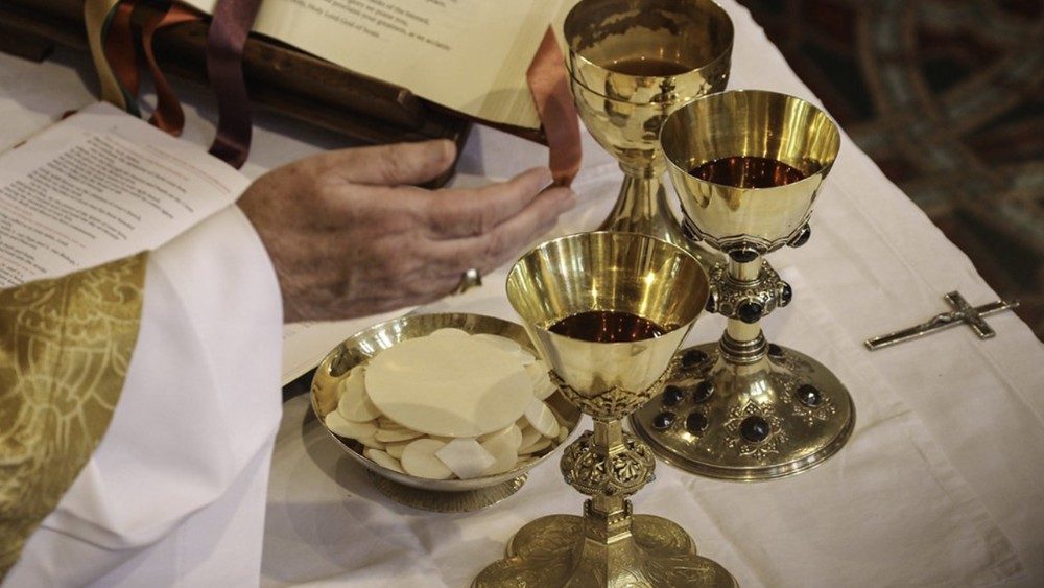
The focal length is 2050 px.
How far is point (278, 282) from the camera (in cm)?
103.0
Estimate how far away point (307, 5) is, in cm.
138.2
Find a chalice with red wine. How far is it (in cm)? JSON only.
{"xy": [746, 219], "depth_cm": 108.4}
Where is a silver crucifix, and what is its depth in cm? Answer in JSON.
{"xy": [948, 322], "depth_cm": 123.5}
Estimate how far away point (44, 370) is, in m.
0.976
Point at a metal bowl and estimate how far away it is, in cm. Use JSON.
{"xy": [403, 480], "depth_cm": 110.4}
